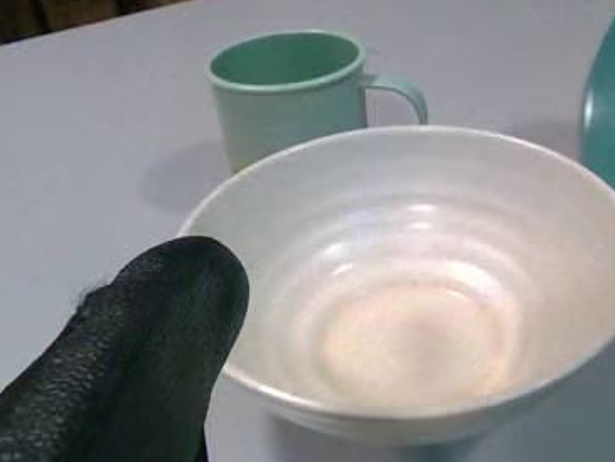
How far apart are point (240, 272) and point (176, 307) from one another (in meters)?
0.022

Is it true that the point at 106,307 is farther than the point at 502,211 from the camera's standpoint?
No

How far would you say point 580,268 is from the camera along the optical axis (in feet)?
0.796

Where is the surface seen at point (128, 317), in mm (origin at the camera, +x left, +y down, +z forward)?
(19, 9, 75)

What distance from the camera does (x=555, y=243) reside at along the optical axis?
25.9 centimetres

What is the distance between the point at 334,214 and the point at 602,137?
133 mm

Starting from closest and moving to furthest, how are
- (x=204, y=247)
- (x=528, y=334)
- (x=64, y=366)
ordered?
(x=64, y=366) → (x=204, y=247) → (x=528, y=334)

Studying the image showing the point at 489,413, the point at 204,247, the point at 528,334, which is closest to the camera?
the point at 204,247

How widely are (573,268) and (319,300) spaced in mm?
107

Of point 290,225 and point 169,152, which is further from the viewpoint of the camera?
point 169,152

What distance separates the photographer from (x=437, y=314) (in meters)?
0.282

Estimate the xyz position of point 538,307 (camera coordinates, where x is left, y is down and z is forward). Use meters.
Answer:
(-0.089, 0.030, 0.255)

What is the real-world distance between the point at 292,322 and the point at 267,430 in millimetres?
45

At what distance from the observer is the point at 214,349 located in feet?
0.297

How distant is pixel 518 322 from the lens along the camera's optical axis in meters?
0.259

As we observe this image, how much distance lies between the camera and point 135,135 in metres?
0.492

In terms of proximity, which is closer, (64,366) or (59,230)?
(64,366)

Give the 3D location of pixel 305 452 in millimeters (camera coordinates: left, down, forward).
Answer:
(0, 80, 250)

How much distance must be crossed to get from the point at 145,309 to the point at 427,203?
23.7 cm

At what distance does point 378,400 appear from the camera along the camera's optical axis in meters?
0.255

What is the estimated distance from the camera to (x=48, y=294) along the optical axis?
353mm

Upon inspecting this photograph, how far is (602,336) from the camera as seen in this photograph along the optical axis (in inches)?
7.38

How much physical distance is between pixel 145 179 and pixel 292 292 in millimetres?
182
